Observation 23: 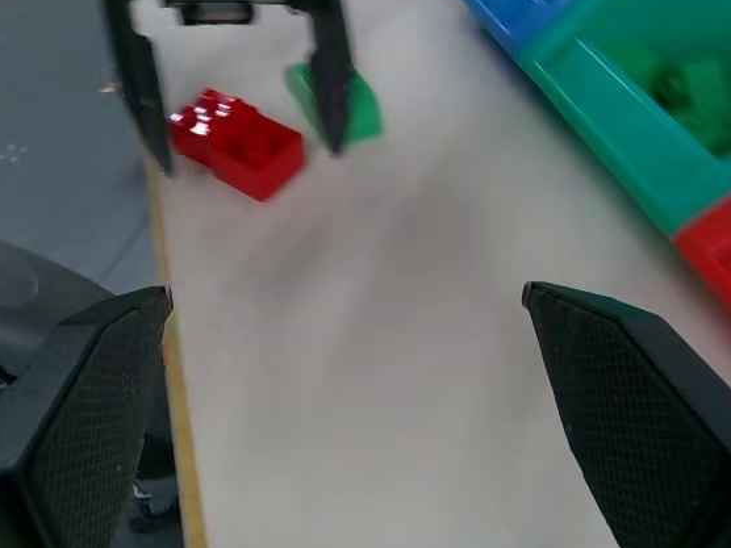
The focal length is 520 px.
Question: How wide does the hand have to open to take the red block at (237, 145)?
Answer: ~3.5 cm

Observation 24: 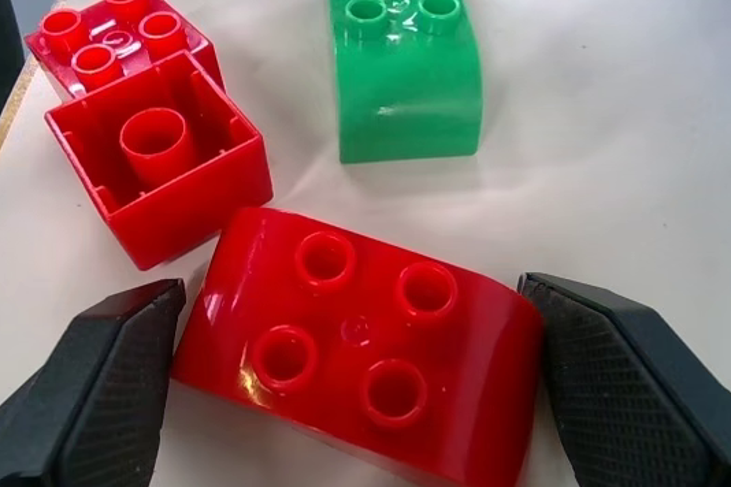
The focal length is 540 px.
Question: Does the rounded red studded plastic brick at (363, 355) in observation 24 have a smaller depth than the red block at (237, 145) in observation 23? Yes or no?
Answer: yes

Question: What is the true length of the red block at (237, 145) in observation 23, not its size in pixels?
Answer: ~6.2 cm

